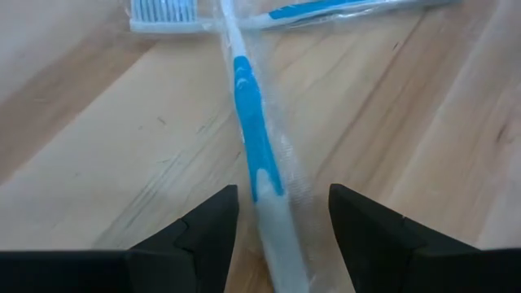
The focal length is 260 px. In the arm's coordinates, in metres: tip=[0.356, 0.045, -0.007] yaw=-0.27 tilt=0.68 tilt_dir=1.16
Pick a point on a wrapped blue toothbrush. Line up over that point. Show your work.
Wrapped blue toothbrush: at (254, 129)
Going straight down, the gripper lands at: (286, 194)
Offset right in the picture ≈ -0.014 m
Offset up in the picture ≈ 0.025 m
Picture right, in the arm's axes = (cos(yaw), sin(yaw)) = (cos(-0.27), sin(-0.27)) = (0.964, -0.267)
Picture up, in the arm's axes = (-sin(yaw), cos(yaw)) = (0.267, 0.964)
Move = offset right × picture right + offset up × picture up = -0.014 × (0.964, -0.267) + 0.025 × (0.267, 0.964) = (-0.007, 0.028) m
Goal = tip + move = (0.356, 0.045) + (-0.007, 0.028) = (0.349, 0.073) m
Length of the move = √((-0.007)² + 0.028²) = 0.029 m
Lined up to begin with (within 0.02 m)? 0.029 ≥ 0.02, so no
